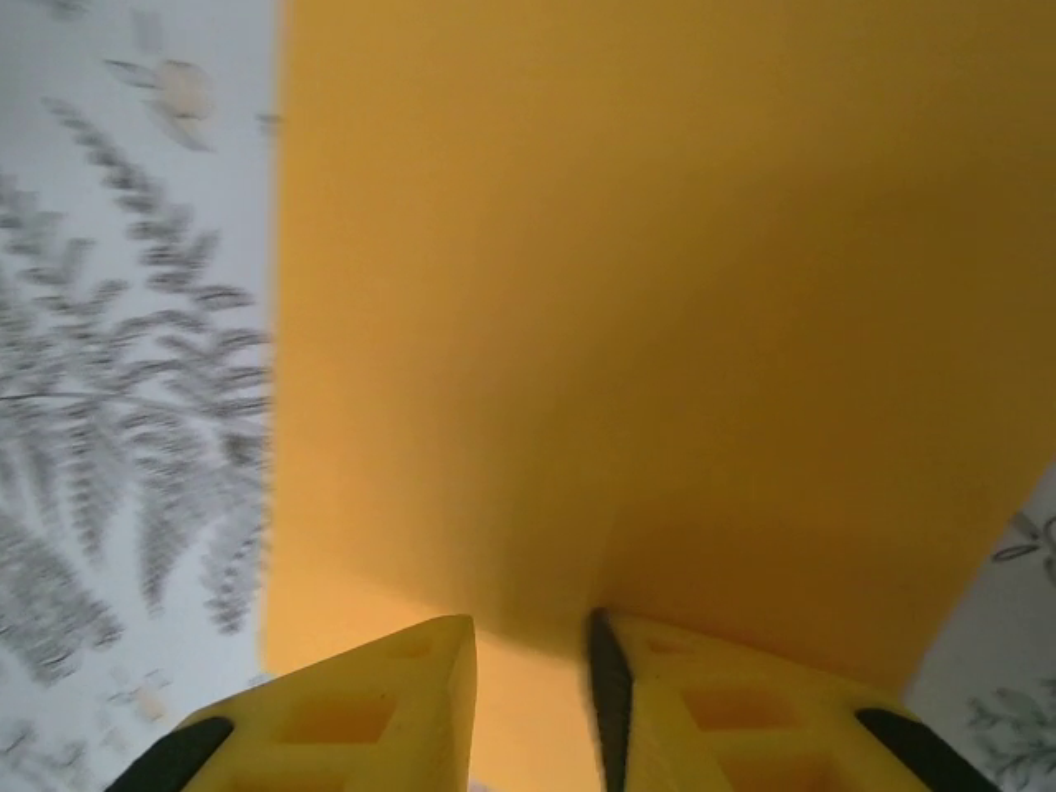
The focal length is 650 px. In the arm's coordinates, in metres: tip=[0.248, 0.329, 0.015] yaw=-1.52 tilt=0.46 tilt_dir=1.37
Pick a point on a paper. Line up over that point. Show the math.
Paper: at (660, 297)
Going straight down, the gripper lands at: (545, 634)
Gap right in the image: about 0.016 m
Gap up in the image: about 0.051 m
Image right, in the arm's axes = (cos(yaw), sin(yaw)) = (cos(-1.52), sin(-1.52)) = (0.051, -0.999)
Image up, in the arm's axes = (-sin(yaw), cos(yaw)) = (0.999, 0.051)
Move = gap right * image right + gap up * image up = 0.016 * (0.051, -0.999) + 0.051 * (0.999, 0.051) = (0.052, -0.013) m
Target = tip + move = (0.248, 0.329) + (0.052, -0.013) = (0.300, 0.316) m
Distance to move = sqrt(0.052^2 + (-0.013)^2) = 0.054 m
Lined up before moving (within 0.02 m)? 0.054 >= 0.02, so no
